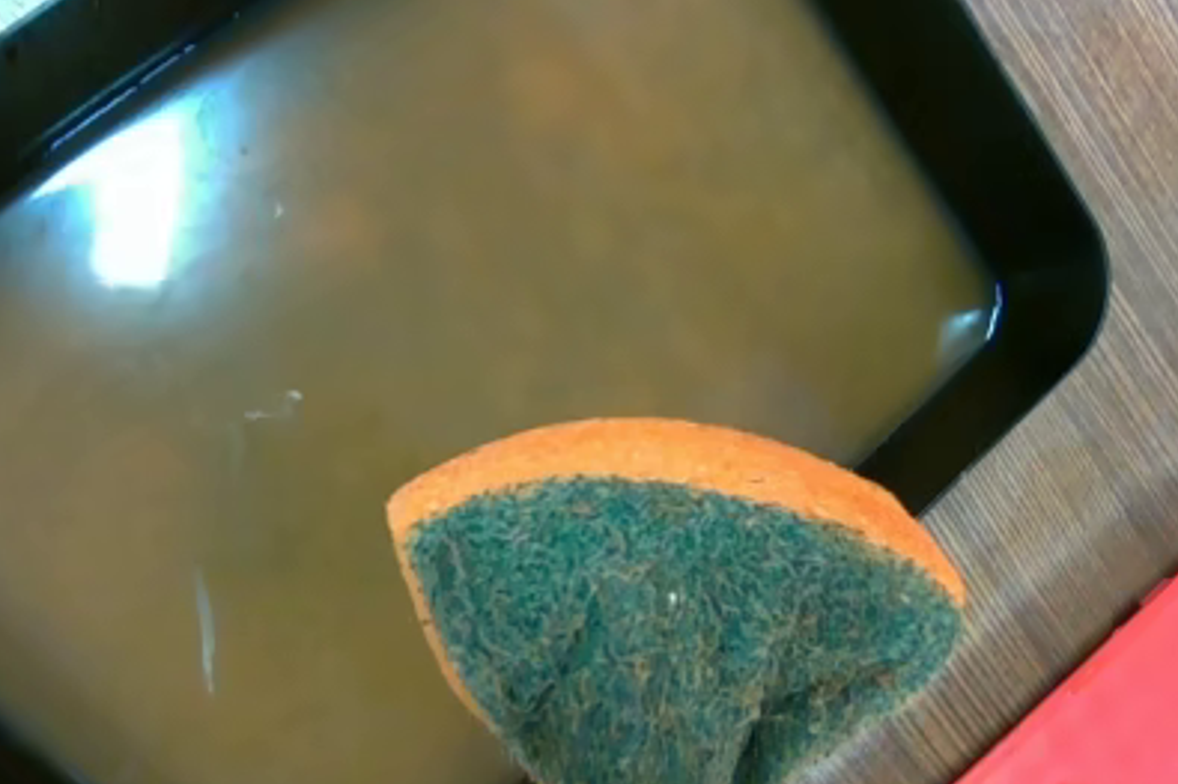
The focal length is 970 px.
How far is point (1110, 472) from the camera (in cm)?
29.7
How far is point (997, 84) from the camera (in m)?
0.224
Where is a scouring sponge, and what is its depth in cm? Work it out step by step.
Position in the image: (684, 633)
Edges: (493, 727), (864, 483)
Size in pixels = sqrt((864 - 493)^2 + (727 - 483)^2) = 444 px
Physical size ≈ 3.9 cm
Distance = focal length * physical size / size in pixels = 970 * 3.9 / 444 = 8.5 cm
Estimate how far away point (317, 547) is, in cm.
22.1
